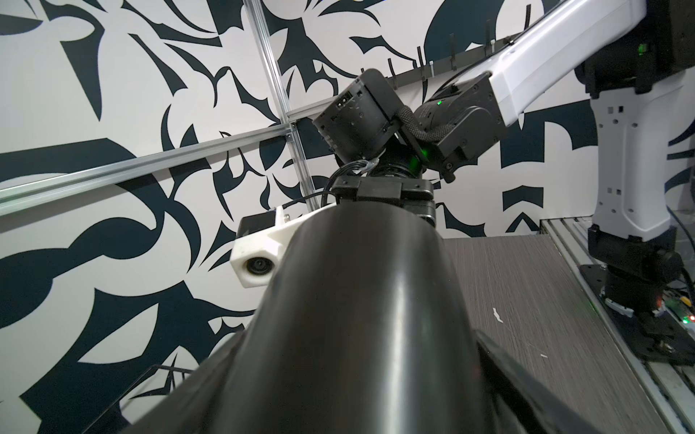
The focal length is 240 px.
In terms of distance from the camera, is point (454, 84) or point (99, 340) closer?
point (454, 84)

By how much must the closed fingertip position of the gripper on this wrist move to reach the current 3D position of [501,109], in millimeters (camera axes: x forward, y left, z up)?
(141, -144, 142)

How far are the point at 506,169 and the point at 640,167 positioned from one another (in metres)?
0.40

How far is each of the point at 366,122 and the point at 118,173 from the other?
0.49m

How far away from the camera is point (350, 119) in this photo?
0.20 meters

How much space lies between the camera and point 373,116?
0.21m

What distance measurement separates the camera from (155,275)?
0.49m

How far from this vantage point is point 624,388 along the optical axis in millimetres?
316

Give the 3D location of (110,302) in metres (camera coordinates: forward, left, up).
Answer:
(0.424, 0.429, -0.154)

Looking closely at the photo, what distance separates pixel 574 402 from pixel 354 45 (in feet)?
2.80

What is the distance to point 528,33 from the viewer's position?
0.794ft

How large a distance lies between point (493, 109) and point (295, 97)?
2.506ft

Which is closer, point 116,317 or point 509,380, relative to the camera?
point 509,380

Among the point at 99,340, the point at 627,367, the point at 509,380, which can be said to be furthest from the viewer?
the point at 99,340

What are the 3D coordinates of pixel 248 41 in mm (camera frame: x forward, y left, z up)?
(769, 336, 500)

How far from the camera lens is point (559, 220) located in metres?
0.68

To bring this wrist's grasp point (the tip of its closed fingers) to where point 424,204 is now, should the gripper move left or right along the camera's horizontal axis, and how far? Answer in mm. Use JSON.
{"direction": "right", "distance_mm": 43}

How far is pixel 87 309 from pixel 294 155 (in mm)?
669

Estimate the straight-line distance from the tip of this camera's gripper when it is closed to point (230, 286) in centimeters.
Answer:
65.1

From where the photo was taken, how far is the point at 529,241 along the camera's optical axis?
64.4cm

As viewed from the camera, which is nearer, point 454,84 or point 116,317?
point 454,84

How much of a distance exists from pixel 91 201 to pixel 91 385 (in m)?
0.28

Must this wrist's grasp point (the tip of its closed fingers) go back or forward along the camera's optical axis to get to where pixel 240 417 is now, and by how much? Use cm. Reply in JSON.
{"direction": "back", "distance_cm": 4.3}

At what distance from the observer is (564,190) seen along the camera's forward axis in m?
0.66

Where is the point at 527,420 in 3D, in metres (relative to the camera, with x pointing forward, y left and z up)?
(0.062, -0.045, -0.051)

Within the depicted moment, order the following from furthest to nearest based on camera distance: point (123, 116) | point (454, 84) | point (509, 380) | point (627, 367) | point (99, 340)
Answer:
point (123, 116)
point (99, 340)
point (627, 367)
point (454, 84)
point (509, 380)

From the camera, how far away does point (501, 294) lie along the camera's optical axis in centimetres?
50.6
